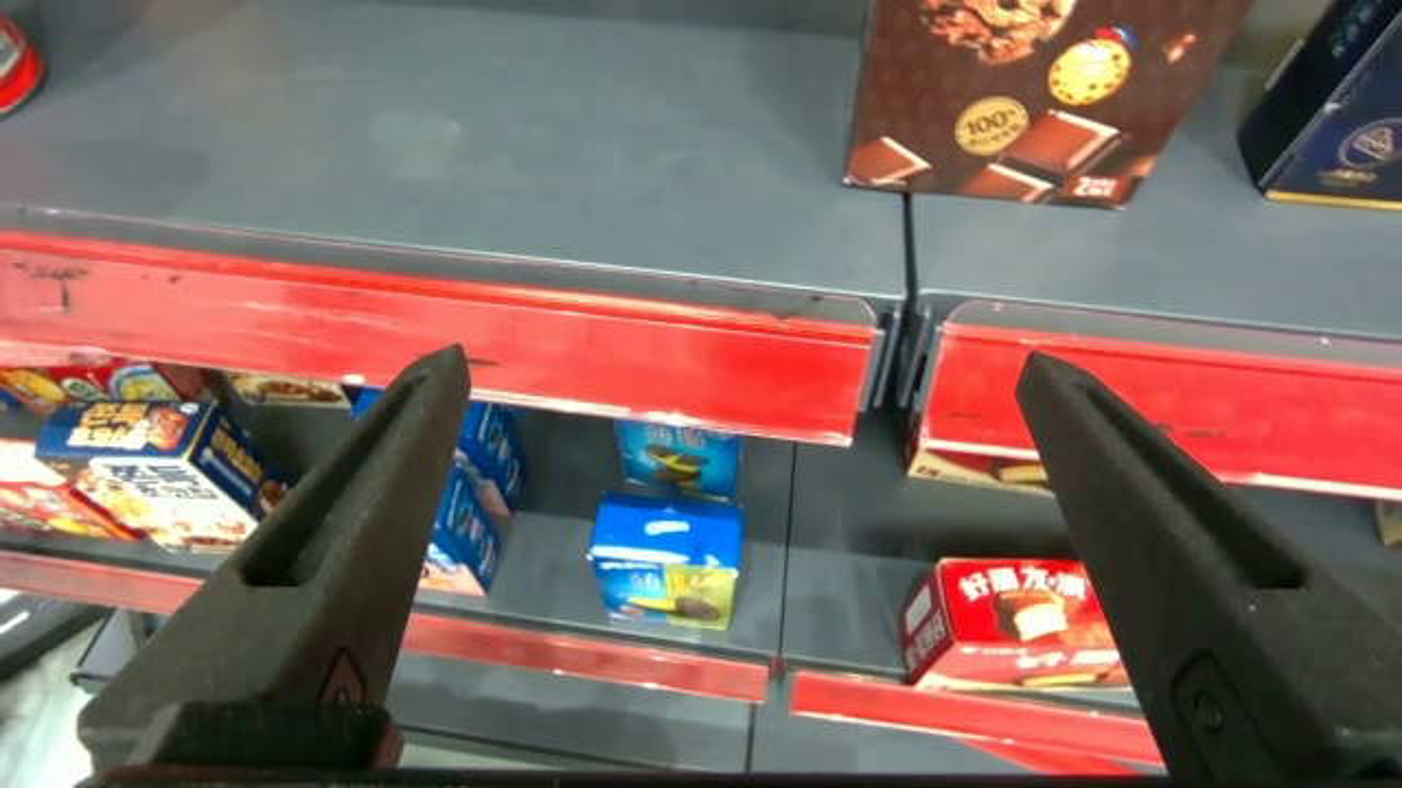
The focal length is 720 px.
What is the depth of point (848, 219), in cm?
22.9
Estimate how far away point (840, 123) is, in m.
0.256
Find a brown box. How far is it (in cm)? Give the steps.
Position in the image: (1019, 88)
Edge pixels: (855, 103), (1190, 103)
Size in the image = 1190 - 855 = 335 px
Physical size ≈ 9.1 cm
Distance = focal length × physical size / size in the image = 720 × 9.1 / 335 = 19.6 cm
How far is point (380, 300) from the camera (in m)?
0.223
